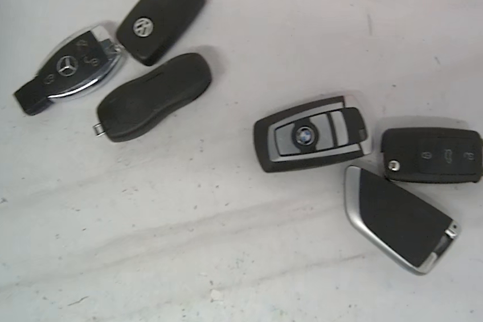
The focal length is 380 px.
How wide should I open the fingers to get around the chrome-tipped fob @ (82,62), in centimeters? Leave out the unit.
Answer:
4
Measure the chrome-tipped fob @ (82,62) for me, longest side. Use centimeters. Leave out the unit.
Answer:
7
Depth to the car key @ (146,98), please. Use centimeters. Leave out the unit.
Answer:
25
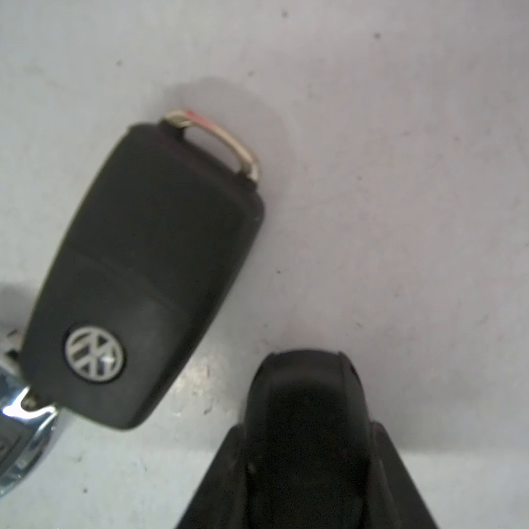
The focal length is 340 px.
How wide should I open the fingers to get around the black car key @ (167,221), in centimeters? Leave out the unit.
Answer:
3
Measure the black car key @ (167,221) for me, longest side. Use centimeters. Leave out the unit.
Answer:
7
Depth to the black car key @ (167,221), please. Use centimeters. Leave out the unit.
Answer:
7
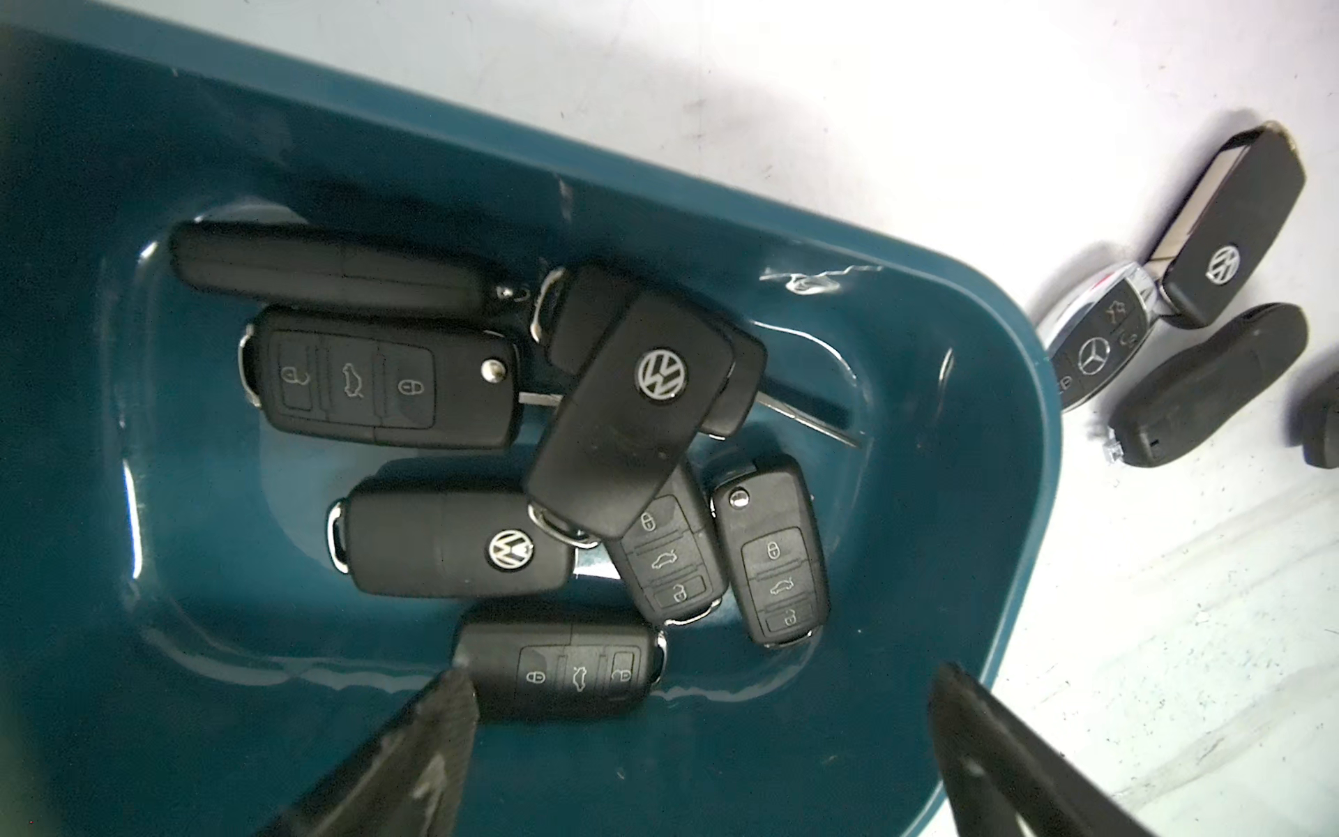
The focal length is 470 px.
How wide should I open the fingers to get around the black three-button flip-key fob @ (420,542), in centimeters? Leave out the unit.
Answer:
3
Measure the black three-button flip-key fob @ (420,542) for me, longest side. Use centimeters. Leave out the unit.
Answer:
7
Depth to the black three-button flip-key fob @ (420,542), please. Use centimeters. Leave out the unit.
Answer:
13
